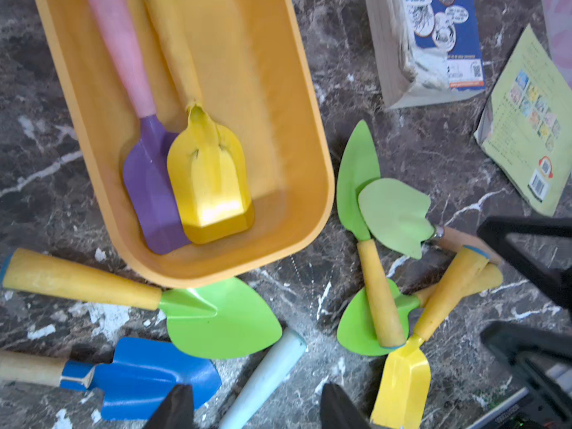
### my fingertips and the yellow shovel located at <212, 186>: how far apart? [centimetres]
16.4 centimetres.

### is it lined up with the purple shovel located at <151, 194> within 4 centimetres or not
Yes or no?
No

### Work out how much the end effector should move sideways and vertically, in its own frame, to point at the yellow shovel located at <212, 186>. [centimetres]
The in-plane displacement from the gripper axis to the yellow shovel located at <212, 186> amounts to 3.7 centimetres to the left and 2.2 centimetres up.

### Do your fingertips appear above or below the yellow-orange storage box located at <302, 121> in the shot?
The fingertips appear below the yellow-orange storage box located at <302, 121> in the shot.

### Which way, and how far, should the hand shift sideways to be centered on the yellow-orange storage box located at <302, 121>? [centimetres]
3.6 centimetres to the right or so.

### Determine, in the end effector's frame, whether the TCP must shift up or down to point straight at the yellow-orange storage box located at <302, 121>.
In the gripper frame, the vertical direction toward the yellow-orange storage box located at <302, 121> is up.

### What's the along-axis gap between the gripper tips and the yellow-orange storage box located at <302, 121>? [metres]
About 0.179 metres along the axis.

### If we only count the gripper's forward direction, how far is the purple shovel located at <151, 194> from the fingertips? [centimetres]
The purple shovel located at <151, 194> is 15.7 centimetres ahead.

